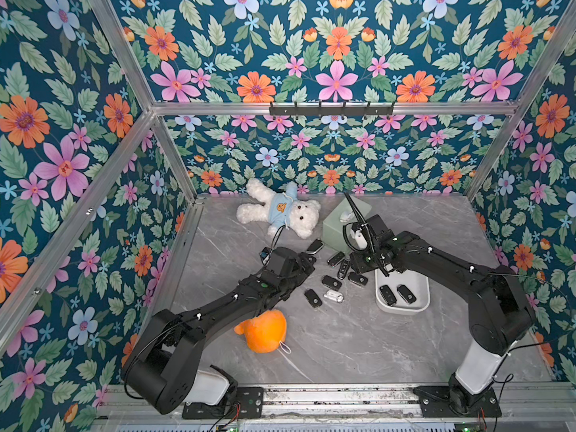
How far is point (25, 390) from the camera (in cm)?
56.9
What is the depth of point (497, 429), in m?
0.703
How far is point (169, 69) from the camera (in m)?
0.864
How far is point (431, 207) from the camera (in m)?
1.186
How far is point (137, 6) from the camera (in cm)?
74.5
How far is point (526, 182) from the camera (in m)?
0.938
